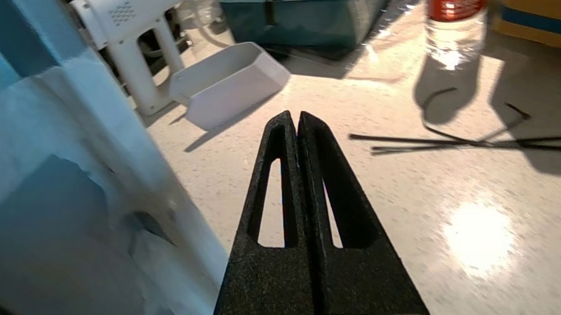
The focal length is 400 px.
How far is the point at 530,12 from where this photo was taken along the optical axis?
43.0cm

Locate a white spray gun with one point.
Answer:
(148, 5)

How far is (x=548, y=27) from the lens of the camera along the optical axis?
16.84 inches

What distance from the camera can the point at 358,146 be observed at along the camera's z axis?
44.9 centimetres

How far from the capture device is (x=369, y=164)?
425 millimetres

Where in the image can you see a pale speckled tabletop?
[484,236]

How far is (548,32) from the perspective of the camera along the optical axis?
0.431m
